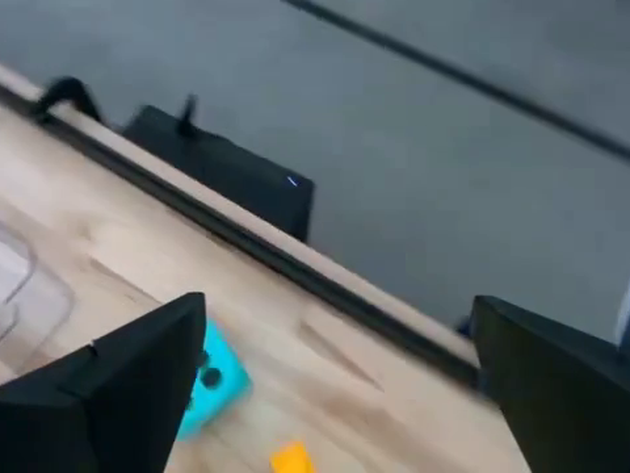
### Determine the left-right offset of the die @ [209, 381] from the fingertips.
Maybe 3.3 inches left.

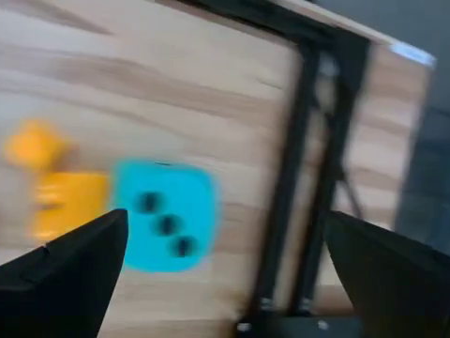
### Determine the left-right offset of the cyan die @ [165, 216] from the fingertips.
Maybe 1.4 inches left.

